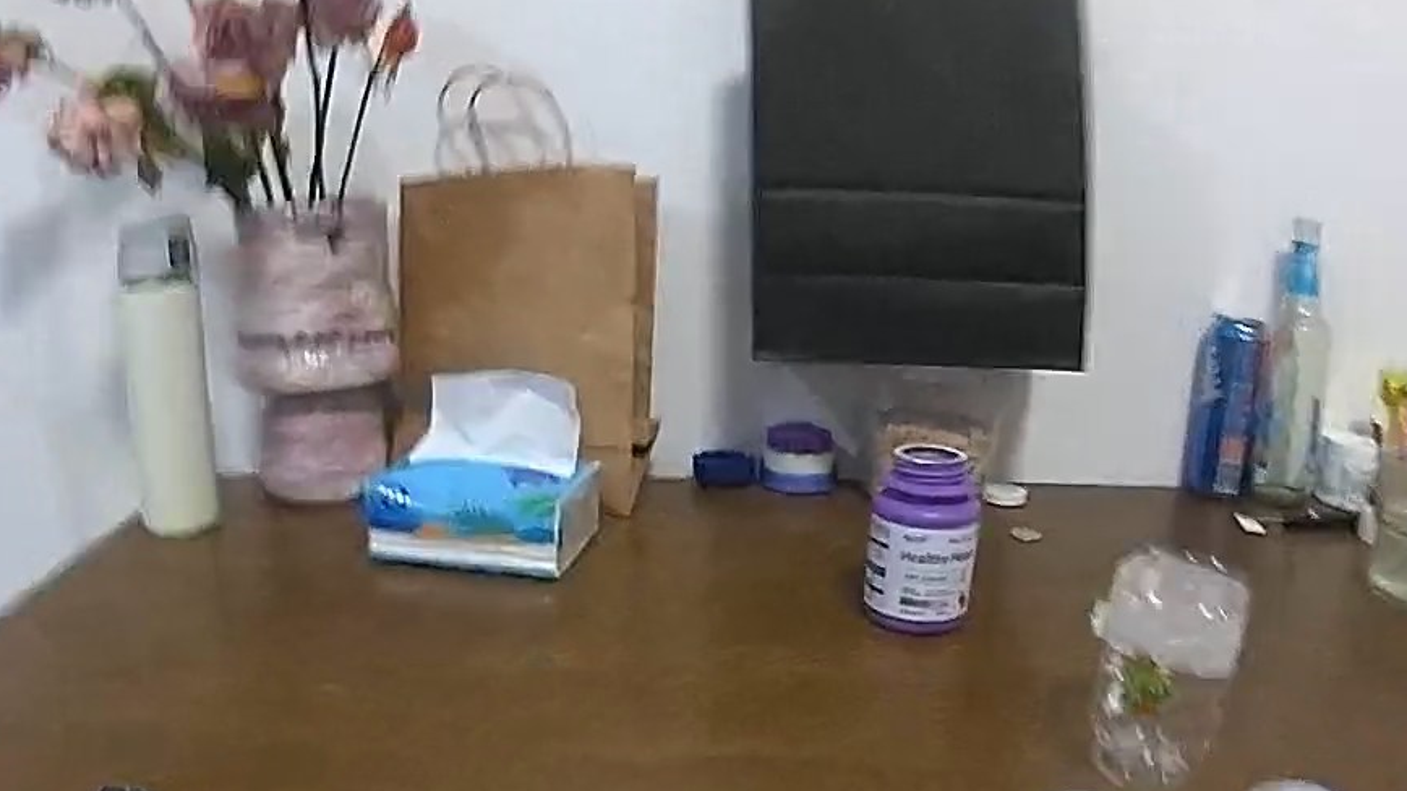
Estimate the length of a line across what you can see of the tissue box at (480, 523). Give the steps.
Real span ≈ 6.9 cm
Endpoints: (480, 462), (480, 569)
Span in pixels = 569 - 462 = 107 px
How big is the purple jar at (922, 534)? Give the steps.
Real span ≈ 10.6 cm
Endpoints: (908, 631), (936, 446)
Span in pixels = √((936 - 908)² + (631 - 446)²) = 187 px
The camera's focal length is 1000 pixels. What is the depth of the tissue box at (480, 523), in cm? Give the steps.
Depth = focal length · real span / span in pixels = 1000 · 6.9 / 107 = 64.5 cm
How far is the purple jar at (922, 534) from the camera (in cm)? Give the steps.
Depth = focal length · real span / span in pixels = 1000 · 10.6 / 187 = 56.7 cm
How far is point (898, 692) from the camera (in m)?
0.490
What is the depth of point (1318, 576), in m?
0.616
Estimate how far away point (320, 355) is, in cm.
74.2
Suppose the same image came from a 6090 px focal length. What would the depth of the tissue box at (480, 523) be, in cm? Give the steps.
Depth = focal length · real span / span in pixels = 6090 · 6.9 / 107 = 392.7 cm
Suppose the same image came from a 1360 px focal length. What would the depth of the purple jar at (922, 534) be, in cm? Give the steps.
Depth = focal length · real span / span in pixels = 1360 · 10.6 / 187 = 77.1 cm
